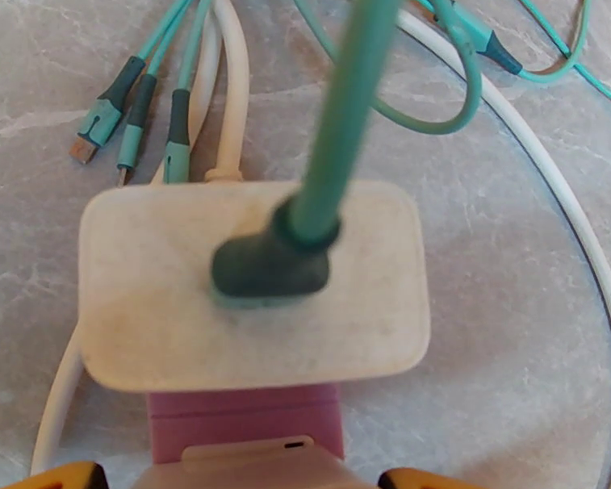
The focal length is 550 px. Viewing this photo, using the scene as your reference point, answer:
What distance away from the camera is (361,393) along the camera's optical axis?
0.168m

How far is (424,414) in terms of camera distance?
17.1cm

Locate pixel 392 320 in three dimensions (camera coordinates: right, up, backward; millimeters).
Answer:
(15, -13, -90)

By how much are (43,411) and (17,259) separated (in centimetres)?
5.0

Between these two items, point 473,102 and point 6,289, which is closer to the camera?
point 6,289

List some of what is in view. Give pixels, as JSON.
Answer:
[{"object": "teal cable", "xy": [383, 26]}]

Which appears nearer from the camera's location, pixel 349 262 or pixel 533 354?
pixel 349 262

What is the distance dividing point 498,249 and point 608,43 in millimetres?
136

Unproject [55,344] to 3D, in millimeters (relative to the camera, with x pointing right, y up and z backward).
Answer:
(-76, -32, -153)

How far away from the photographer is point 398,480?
0.276ft

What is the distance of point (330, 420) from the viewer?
0.360ft

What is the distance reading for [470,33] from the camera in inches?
7.65

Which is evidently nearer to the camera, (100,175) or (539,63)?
(100,175)

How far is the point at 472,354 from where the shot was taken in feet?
0.583

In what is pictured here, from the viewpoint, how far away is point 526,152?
0.649 feet

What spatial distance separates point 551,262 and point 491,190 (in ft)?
0.122

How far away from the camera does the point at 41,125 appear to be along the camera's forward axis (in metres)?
0.165

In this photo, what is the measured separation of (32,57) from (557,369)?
8.86 inches
